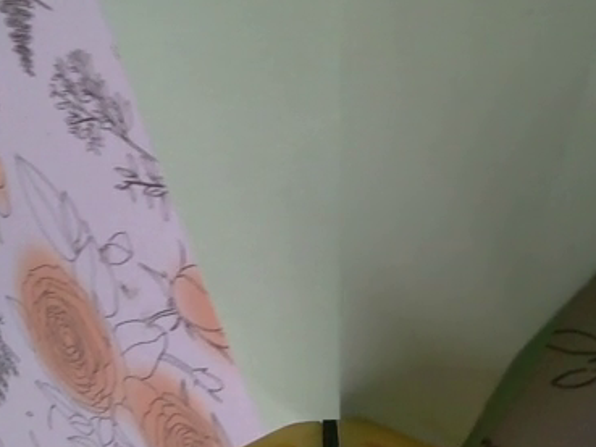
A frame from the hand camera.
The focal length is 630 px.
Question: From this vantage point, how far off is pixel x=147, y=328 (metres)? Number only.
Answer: 0.13

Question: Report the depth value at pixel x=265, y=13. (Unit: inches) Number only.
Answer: 3

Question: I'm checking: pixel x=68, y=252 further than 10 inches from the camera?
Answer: No

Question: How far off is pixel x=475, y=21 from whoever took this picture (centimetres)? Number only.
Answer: 6

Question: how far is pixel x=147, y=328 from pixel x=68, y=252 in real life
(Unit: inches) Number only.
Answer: 1

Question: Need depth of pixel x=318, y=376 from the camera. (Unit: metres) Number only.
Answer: 0.10

